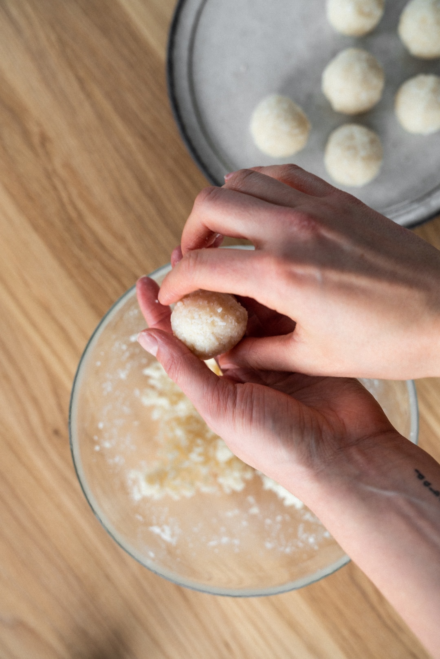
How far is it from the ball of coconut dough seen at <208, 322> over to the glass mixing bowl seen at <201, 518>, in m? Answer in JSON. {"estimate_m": 0.125}
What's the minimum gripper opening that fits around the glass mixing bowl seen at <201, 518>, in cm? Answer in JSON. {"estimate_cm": 17.4}
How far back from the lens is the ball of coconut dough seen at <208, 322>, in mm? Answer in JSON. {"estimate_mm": 287}
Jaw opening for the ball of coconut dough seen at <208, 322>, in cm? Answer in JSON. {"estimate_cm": 3.6}
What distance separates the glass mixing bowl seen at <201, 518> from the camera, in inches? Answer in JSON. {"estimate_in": 13.6}
